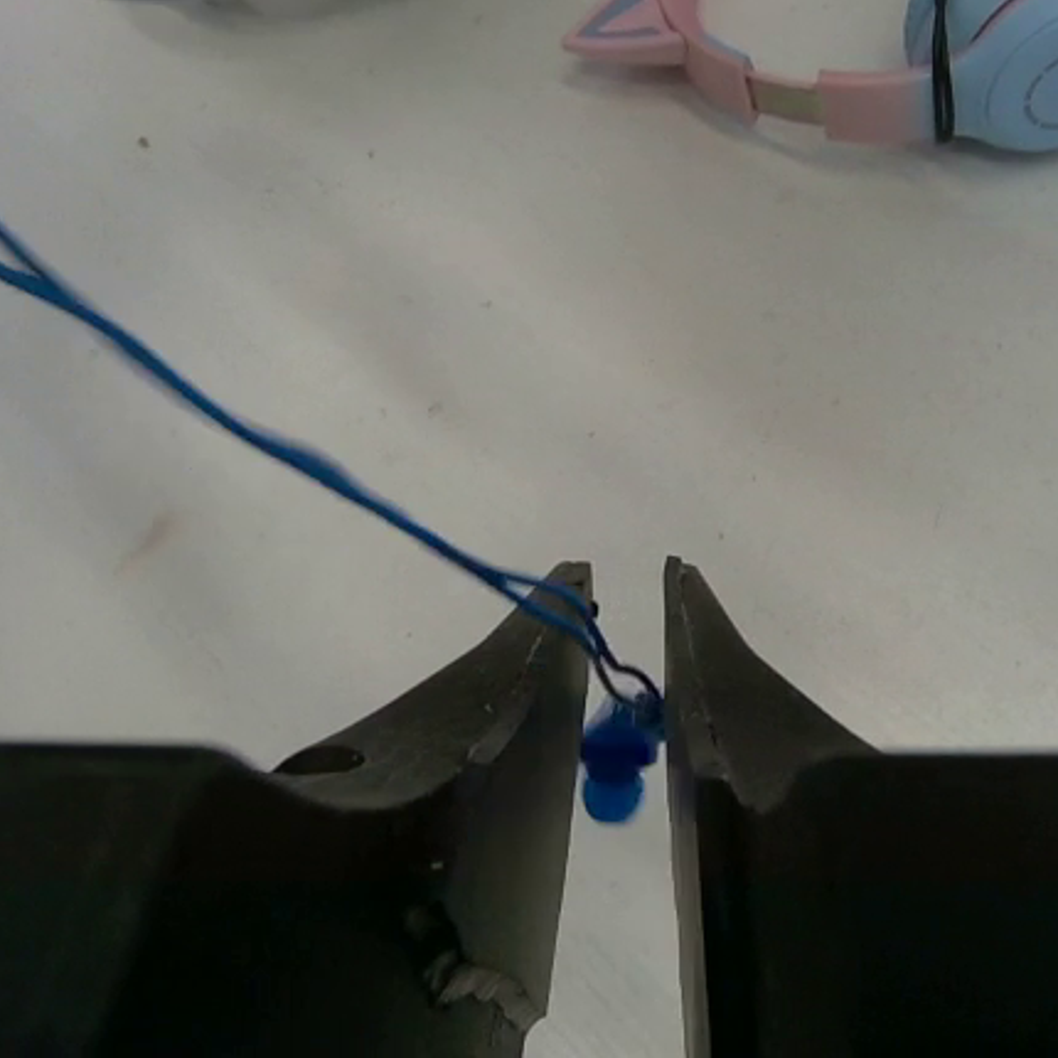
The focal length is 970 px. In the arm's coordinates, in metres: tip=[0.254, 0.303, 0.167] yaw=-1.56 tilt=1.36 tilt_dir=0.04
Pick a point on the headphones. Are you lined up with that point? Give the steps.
Headphones: at (1049, 30)
Going straight down, the gripper lands at: (705, 766)
Offset right in the image ~ 0.114 m
Offset up in the image ~ 0.206 m
Image right, in the arm's axes = (cos(yaw), sin(yaw)) = (cos(-1.56), sin(-1.56)) = (0.011, -1.000)
Image up, in the arm's axes = (-sin(yaw), cos(yaw)) = (1.000, 0.011)
Move = offset right * image right + offset up * image up = 0.114 * (0.011, -1.000) + 0.206 * (1.000, 0.011) = (0.207, -0.112) m
Goal = tip + move = (0.254, 0.303) + (0.207, -0.112) = (0.461, 0.191) m
Distance to move = sqrt(0.207**2 + (-0.112)**2) = 0.235 m
Lined up (within 0.02 m)? 0.235 >= 0.02, so no
